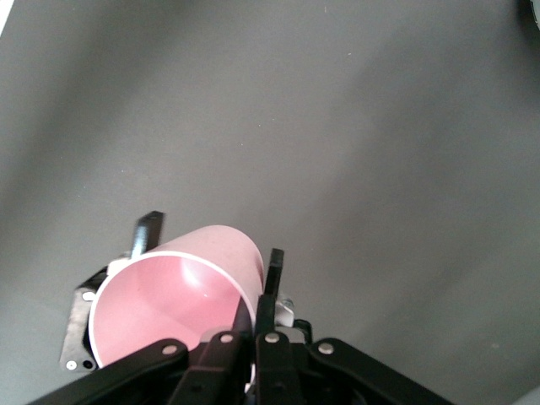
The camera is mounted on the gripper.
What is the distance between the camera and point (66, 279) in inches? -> 26
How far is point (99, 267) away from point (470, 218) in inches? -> 27
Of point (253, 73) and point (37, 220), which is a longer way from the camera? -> point (37, 220)
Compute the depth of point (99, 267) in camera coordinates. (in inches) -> 25
